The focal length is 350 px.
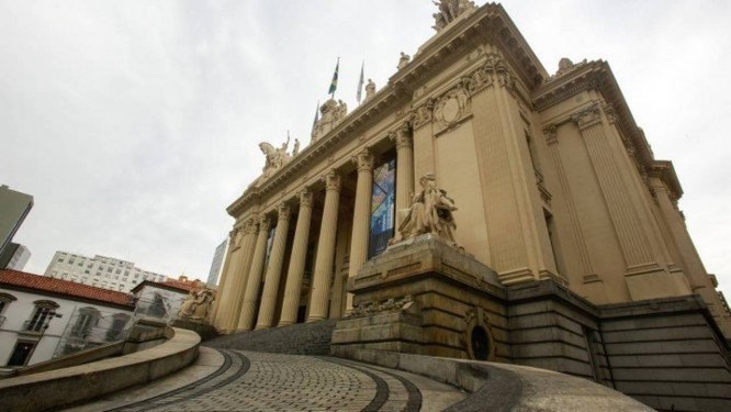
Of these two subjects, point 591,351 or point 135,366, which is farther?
point 591,351

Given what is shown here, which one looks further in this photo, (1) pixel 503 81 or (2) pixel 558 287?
(1) pixel 503 81

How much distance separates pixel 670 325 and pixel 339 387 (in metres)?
10.5

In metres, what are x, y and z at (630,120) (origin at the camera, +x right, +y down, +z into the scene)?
(13.28, -4.29, 17.55)

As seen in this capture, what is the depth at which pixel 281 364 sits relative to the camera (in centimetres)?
655

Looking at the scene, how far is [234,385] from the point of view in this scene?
177 inches

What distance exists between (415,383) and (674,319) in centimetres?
959

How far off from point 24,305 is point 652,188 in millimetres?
42725

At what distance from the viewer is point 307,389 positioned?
13.7 ft

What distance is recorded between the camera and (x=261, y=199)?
91.1 feet

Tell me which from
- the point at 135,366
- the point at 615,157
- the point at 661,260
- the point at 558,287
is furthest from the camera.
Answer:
the point at 615,157

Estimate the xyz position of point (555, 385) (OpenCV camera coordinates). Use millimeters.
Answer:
(1534, 1441, 2820)

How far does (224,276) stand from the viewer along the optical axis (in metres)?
27.7

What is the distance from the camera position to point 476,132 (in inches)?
516

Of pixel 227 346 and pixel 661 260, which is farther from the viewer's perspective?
pixel 227 346

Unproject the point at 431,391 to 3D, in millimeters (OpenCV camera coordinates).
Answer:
(770, 2152, 4062)

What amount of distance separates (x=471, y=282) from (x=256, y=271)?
1844 centimetres

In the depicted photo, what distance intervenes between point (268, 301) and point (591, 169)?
58.7ft

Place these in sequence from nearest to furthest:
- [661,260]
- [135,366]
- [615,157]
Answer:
[135,366] < [661,260] < [615,157]

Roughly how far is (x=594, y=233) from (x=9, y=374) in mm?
18260

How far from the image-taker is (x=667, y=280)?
35.3ft

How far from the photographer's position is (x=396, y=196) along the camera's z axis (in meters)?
15.5

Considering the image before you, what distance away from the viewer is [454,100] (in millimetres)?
14547
